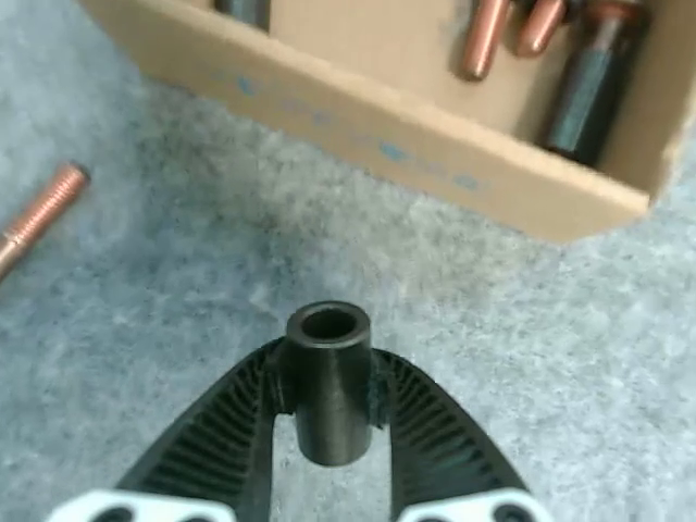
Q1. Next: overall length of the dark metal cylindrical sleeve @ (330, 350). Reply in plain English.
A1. I make the dark metal cylindrical sleeve @ (330, 350) about 4.0 cm.

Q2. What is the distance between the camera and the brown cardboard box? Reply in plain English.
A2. It's about 11.3 cm away.

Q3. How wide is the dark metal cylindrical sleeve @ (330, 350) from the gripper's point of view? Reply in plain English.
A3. About 1.7 cm.

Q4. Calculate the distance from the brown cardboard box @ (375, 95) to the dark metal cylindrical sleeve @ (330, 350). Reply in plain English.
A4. It's about 5.9 cm.

